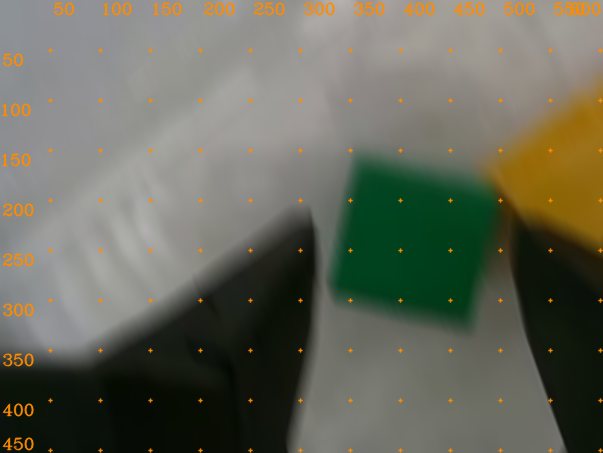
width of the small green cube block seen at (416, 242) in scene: 0.030 m
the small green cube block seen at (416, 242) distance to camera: 0.119 m
